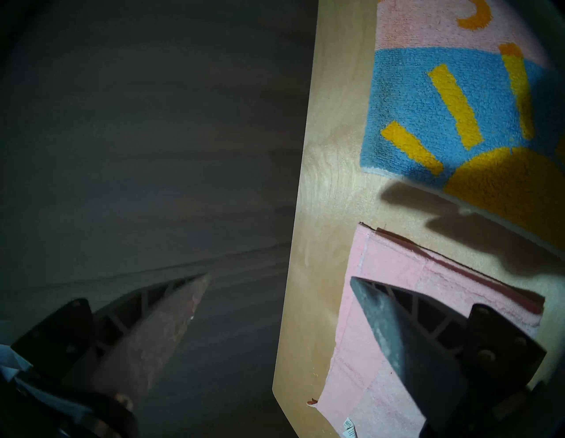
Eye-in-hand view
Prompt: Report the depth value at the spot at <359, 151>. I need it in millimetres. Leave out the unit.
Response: 216

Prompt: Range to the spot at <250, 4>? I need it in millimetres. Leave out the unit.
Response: 580

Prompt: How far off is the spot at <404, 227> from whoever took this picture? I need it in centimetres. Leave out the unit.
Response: 18

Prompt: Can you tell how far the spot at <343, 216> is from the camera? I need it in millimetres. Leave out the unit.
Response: 248

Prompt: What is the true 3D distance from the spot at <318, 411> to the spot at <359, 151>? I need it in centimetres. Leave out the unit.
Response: 45

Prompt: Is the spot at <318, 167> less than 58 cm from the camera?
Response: yes

